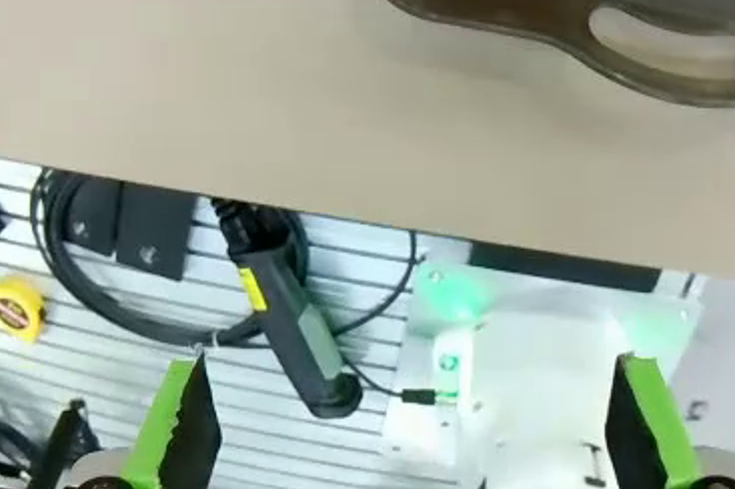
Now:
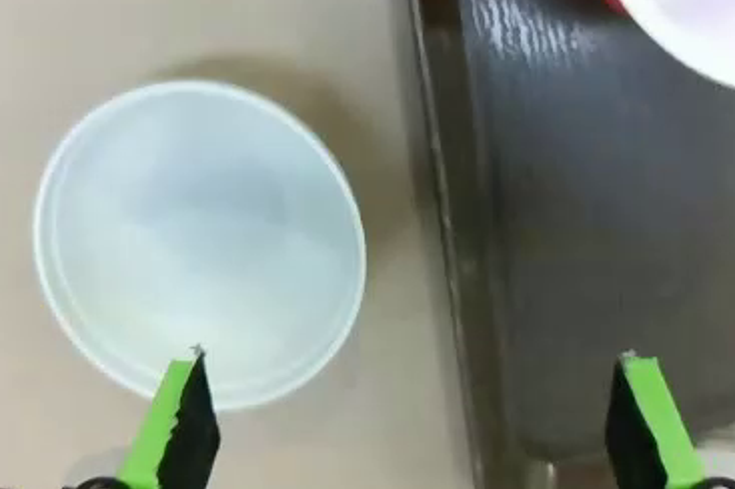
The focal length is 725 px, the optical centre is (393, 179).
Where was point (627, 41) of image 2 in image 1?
out of view
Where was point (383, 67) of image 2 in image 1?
out of view
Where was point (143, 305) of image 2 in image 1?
out of view
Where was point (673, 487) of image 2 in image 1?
on the gripper
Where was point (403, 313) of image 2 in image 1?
out of view
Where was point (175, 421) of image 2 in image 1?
on the gripper
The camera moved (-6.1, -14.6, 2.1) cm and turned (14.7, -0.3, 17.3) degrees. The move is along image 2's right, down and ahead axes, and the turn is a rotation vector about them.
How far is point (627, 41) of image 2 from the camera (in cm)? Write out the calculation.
Same point in image 1: out of view, so can't triangulate
Estimated depth ≈ 25.7 cm
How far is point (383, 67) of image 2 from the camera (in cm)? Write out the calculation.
Same point in image 1: out of view, so can't triangulate
Estimated depth ≈ 26.1 cm
